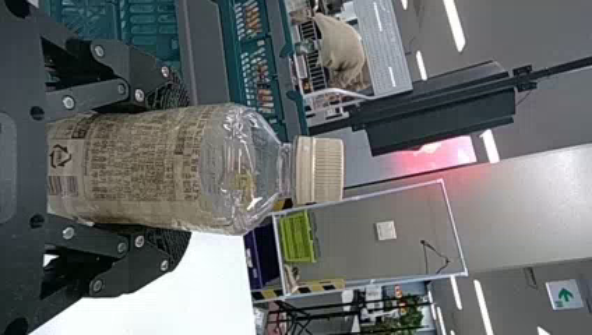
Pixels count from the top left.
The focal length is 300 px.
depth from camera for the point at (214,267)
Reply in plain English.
0.65 m or so.

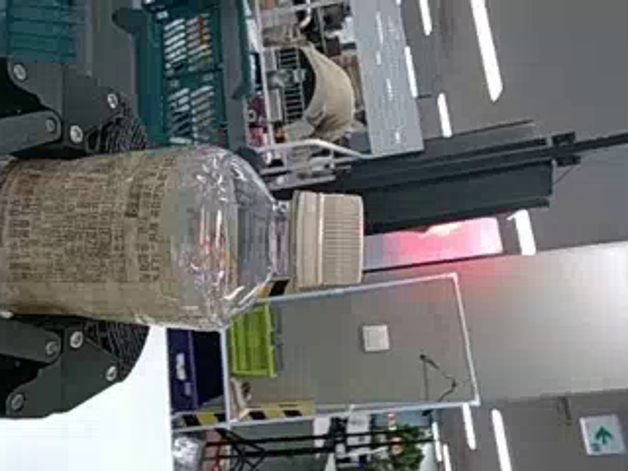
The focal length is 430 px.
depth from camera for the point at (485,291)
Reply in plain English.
2.19 m or so.

